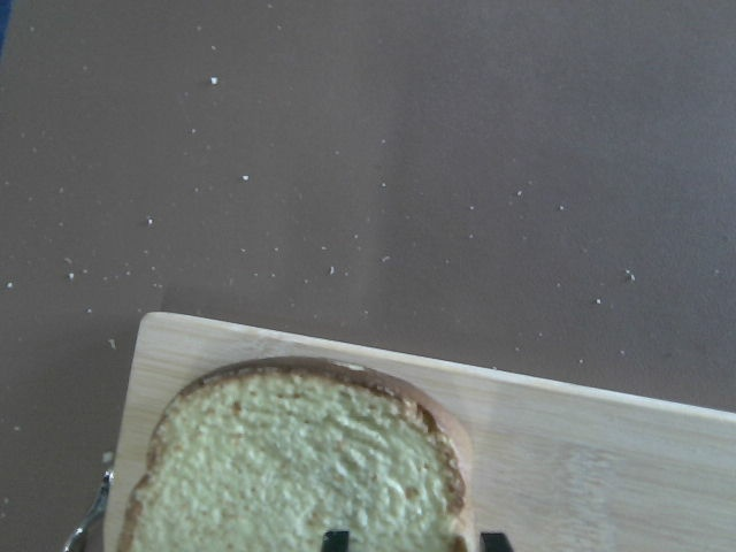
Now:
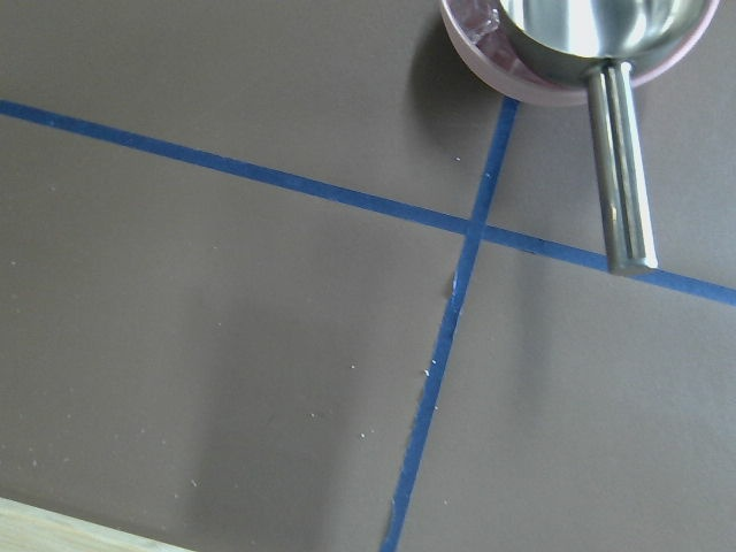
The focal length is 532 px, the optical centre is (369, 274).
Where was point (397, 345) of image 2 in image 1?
out of view
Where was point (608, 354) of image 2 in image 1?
out of view
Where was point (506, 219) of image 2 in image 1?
out of view
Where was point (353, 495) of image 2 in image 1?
out of view
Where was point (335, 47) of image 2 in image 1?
out of view
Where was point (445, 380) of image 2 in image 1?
out of view
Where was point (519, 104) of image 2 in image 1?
out of view
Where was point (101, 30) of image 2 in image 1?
out of view
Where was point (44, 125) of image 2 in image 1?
out of view
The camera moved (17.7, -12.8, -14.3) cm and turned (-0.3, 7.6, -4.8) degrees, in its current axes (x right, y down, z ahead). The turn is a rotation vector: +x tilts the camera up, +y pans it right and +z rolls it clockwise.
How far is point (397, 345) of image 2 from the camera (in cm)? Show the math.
Match in image 1: out of view, so can't triangulate
Depth ≈ 33.8 cm
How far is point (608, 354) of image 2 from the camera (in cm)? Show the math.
Match in image 1: out of view, so can't triangulate
Depth ≈ 33.3 cm
